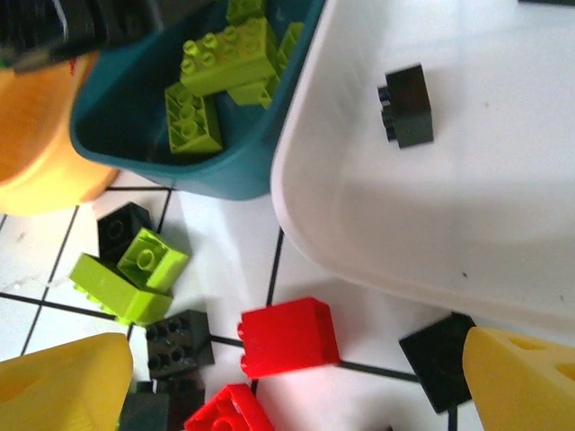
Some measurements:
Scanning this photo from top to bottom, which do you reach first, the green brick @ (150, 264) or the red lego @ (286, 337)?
the green brick

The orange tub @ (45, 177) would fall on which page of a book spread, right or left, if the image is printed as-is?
left

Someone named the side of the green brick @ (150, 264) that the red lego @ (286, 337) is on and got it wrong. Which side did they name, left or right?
left

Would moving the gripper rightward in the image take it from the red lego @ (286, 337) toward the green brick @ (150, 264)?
no

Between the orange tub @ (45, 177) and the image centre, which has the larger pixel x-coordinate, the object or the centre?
the centre

